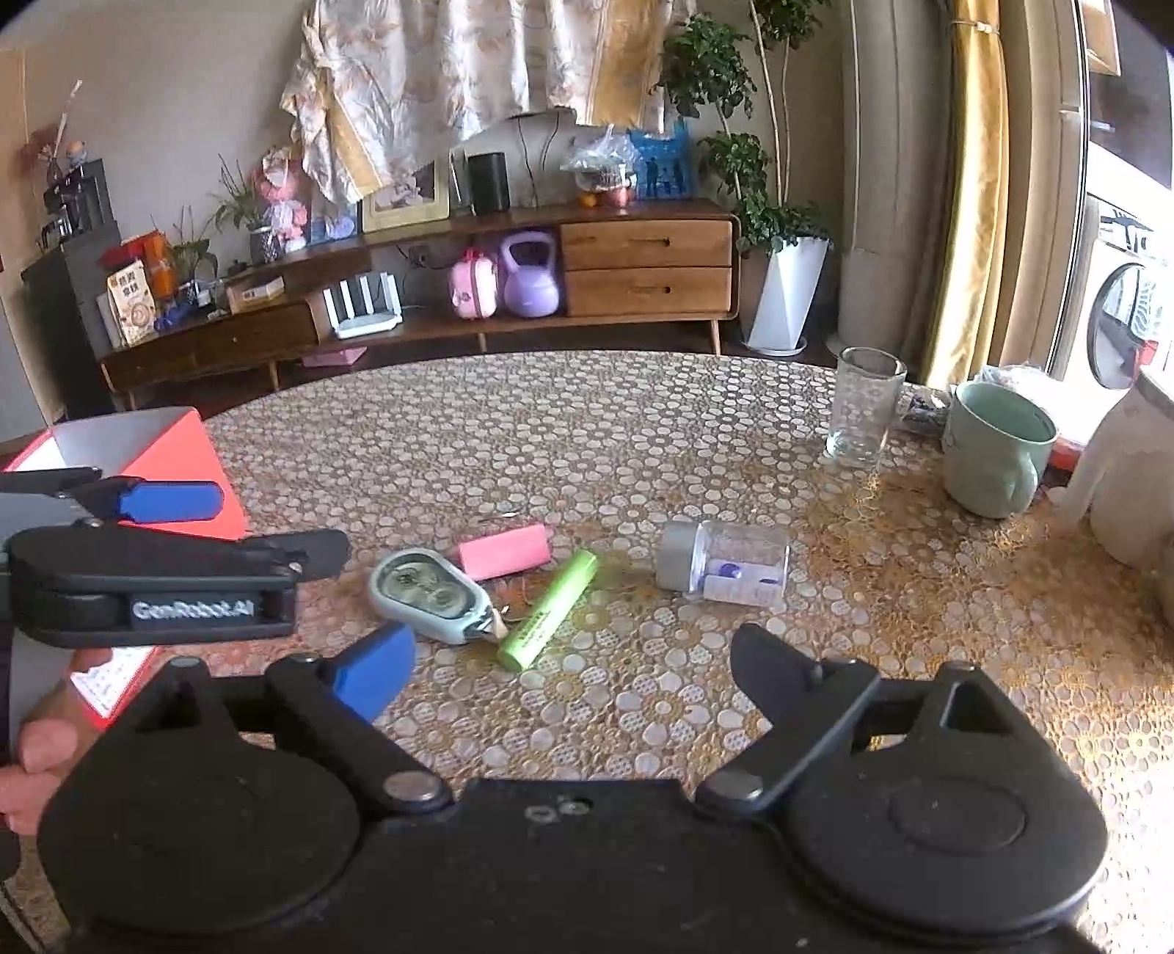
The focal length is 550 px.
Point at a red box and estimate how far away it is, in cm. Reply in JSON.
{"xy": [158, 456], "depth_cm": 27.9}
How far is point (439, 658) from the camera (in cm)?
27.3
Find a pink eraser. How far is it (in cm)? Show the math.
Position in the image: (505, 551)
Edges: (460, 564), (548, 543)
Span in the image = sqrt((548 - 460)**2 + (564 - 543)**2) = 90 px
Physical span ~ 5.2 cm
Distance = focal length * physical span / span in the image = 550 * 5.2 / 90 = 31.8 cm
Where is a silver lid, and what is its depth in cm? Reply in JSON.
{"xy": [678, 557], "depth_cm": 27.4}
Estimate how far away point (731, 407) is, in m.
0.458
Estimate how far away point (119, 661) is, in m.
0.238
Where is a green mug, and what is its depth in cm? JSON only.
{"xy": [999, 452], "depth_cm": 27.7}
